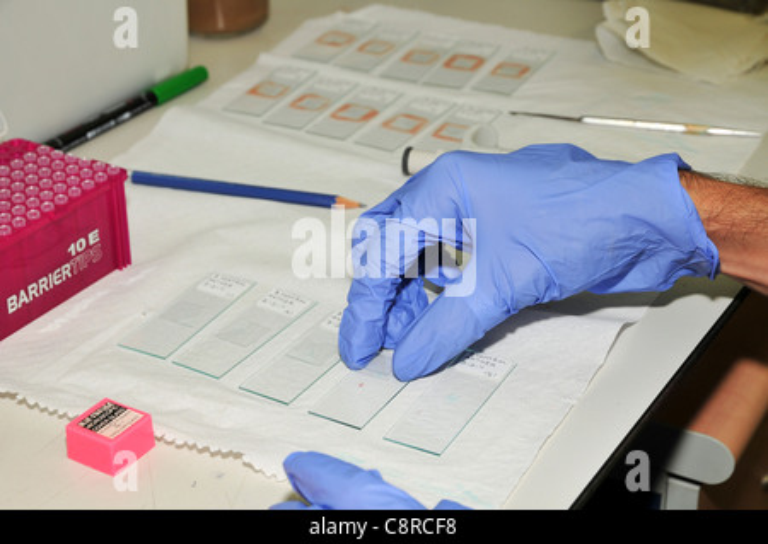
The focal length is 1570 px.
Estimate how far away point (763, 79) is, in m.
1.044
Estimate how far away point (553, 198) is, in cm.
77.3
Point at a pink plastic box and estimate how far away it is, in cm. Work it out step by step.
Position in the image: (110, 437)
Endpoints: (67, 444), (152, 428)
Span in pixels = √((152 − 67)² + (444 − 428)²) = 86 px
Actual span ≈ 3.9 cm
Depth = focal length × actual span / span in pixels = 1570 × 3.9 / 86 = 71.2 cm
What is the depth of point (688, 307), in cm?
81.2
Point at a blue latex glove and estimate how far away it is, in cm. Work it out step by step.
Position in the image: (514, 248)
Endpoints: (350, 295), (688, 196)
Span in pixels = √((688 − 350)² + (295 − 196)²) = 352 px
Actual span ≈ 17.3 cm
Depth = focal length × actual span / span in pixels = 1570 × 17.3 / 352 = 77.2 cm
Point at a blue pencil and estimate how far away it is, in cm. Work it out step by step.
Position in the image: (241, 190)
Endpoints: (132, 176), (360, 205)
Span in pixels = √((360 − 132)² + (205 − 176)²) = 230 px
Actual span ≈ 13.2 cm
Depth = focal length × actual span / span in pixels = 1570 × 13.2 / 230 = 90.1 cm
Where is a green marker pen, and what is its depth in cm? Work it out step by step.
Position in the image: (130, 109)
Endpoints: (53, 147), (207, 70)
Span in pixels = √((207 − 53)² + (147 − 70)²) = 172 px
Actual span ≈ 10.8 cm
Depth = focal length × actual span / span in pixels = 1570 × 10.8 / 172 = 98.6 cm
